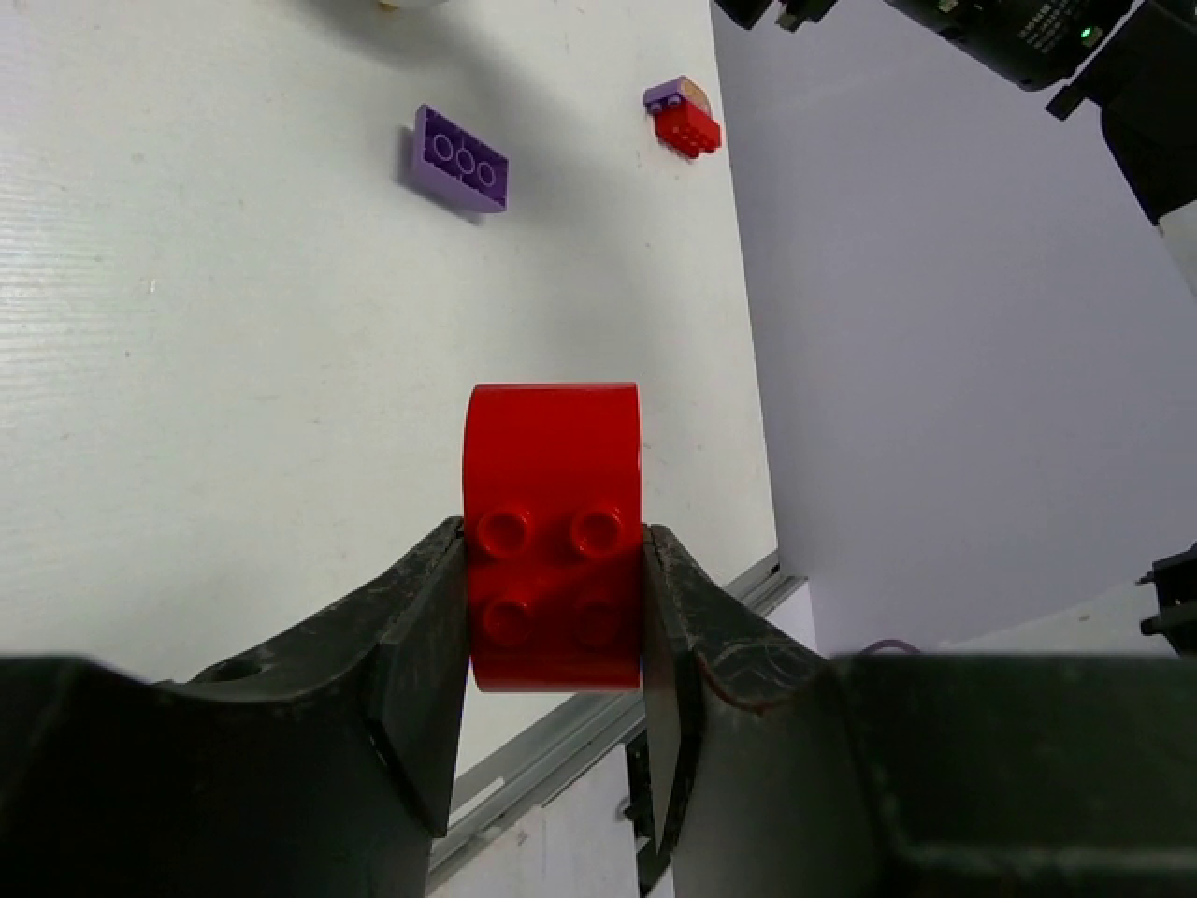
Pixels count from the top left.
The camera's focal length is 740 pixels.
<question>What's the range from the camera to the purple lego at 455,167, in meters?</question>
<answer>Its depth is about 0.384 meters.</answer>
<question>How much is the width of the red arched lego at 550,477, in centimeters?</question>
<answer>roughly 3.1 centimeters</answer>
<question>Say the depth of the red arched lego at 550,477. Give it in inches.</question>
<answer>Close to 5.2 inches.</answer>
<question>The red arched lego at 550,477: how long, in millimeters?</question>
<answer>58 millimeters end to end.</answer>
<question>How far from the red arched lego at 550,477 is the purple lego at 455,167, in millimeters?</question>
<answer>Close to 304 millimeters.</answer>
